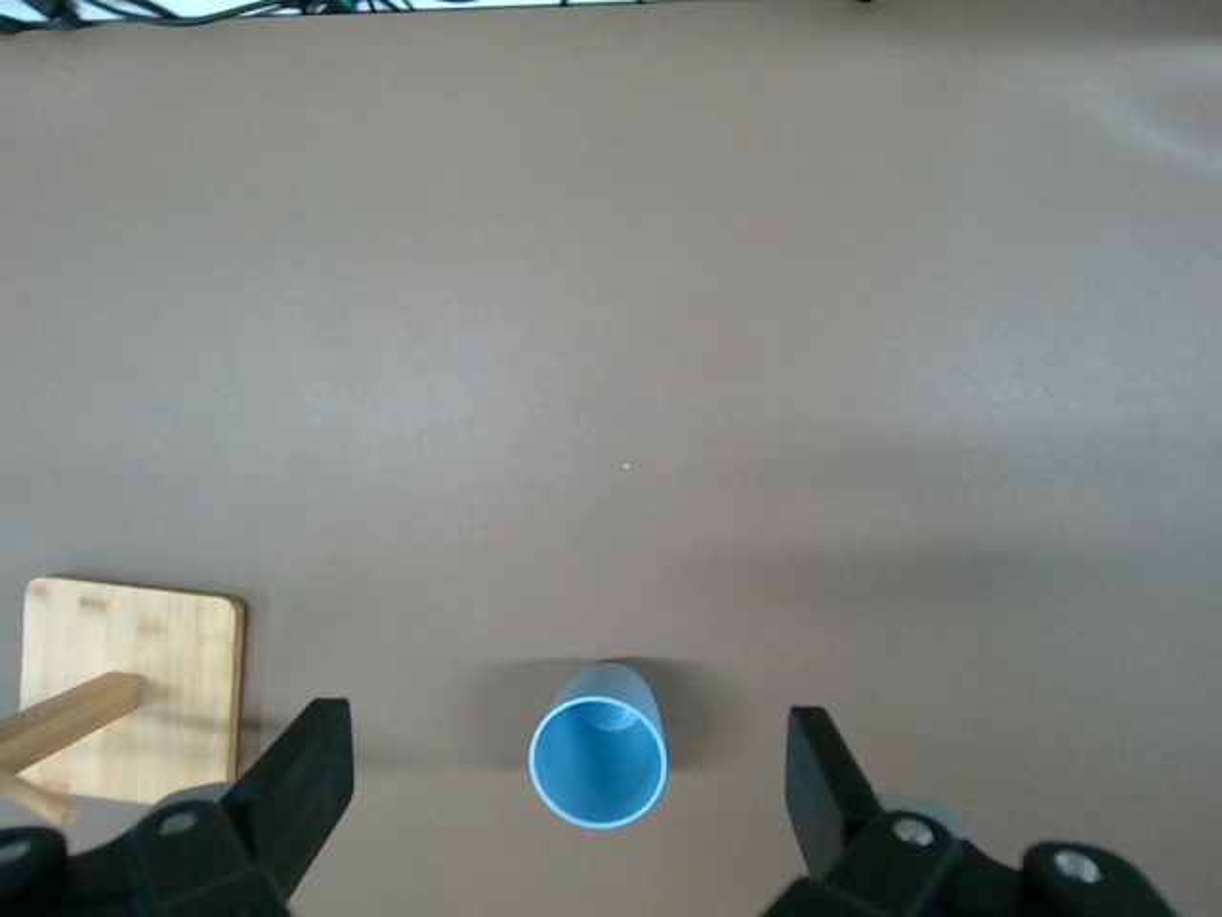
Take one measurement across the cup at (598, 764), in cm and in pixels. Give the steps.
Real size: about 10.3 cm
Opposite edges: (598, 663), (598, 828)
Size in the image = 828 - 663 = 165 px
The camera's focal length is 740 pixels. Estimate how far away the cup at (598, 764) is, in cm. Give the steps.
Depth = focal length * real size / size in the image = 740 * 10.3 / 165 = 46.2 cm
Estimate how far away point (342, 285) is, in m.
0.524
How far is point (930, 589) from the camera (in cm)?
51.2
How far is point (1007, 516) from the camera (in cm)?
50.6
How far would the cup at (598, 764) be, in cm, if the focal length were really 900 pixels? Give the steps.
Depth = focal length * real size / size in the image = 900 * 10.3 / 165 = 56.2 cm
